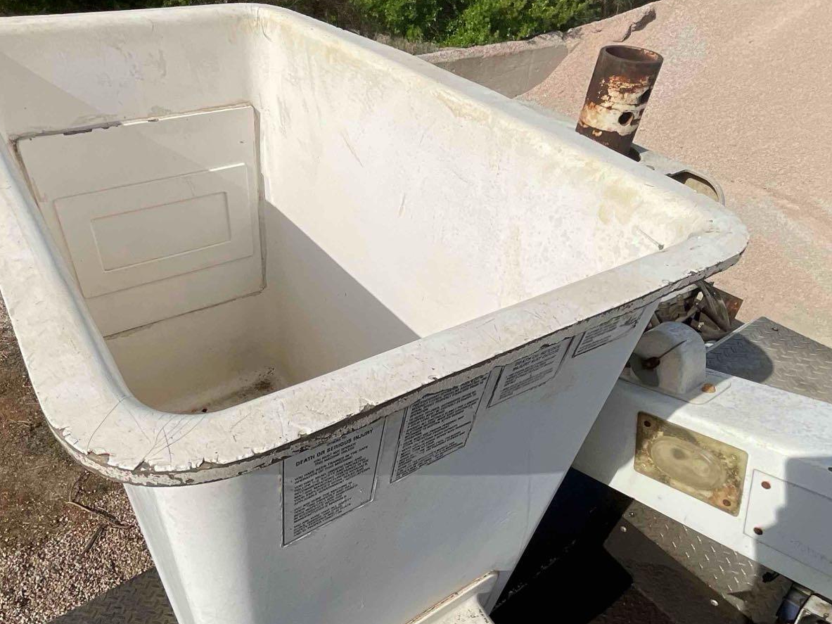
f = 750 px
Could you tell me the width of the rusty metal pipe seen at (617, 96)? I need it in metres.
0.097 m
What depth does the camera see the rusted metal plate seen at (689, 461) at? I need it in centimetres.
100.2 cm
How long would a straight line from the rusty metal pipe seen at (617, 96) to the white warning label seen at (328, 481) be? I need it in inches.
33.5 in
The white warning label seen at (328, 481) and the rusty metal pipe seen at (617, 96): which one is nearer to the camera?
the white warning label
